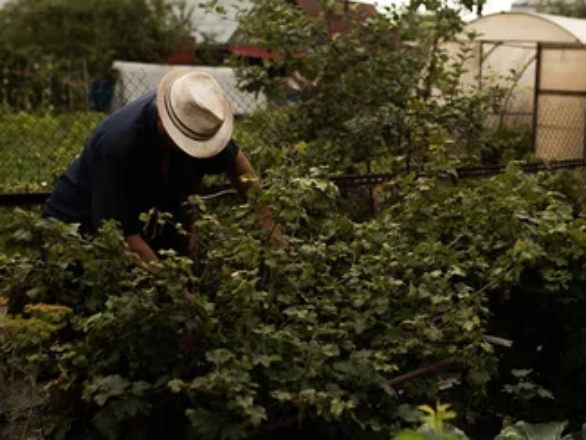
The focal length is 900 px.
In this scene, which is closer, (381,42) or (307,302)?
(307,302)

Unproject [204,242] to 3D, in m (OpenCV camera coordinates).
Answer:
(-0.33, 0.08, 3.40)

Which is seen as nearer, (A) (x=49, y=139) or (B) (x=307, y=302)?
(B) (x=307, y=302)

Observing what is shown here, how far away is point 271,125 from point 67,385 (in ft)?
15.6

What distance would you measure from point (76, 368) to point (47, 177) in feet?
22.9

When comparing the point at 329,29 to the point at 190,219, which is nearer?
the point at 190,219

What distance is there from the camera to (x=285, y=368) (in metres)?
2.80

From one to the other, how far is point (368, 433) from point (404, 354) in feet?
1.14

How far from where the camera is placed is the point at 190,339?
2.86 metres

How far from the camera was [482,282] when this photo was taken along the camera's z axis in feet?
12.5

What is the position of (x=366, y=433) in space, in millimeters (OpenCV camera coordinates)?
(234, 670, 2871)

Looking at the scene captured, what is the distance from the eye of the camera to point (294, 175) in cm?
347

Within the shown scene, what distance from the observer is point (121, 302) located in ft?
8.90

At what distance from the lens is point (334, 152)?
6.90 meters

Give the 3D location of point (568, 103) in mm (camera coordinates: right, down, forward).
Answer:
(3837, -1613, 12276)

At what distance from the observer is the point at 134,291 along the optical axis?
2.89 m

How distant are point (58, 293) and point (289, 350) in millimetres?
832

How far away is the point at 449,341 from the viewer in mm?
3231

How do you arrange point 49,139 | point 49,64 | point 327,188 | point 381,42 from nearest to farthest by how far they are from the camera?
1. point 327,188
2. point 381,42
3. point 49,139
4. point 49,64

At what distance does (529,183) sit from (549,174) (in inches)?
32.6

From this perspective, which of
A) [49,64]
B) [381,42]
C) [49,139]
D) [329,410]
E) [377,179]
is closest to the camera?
[329,410]

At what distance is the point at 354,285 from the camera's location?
3.25 meters

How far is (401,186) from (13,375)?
1.87 meters
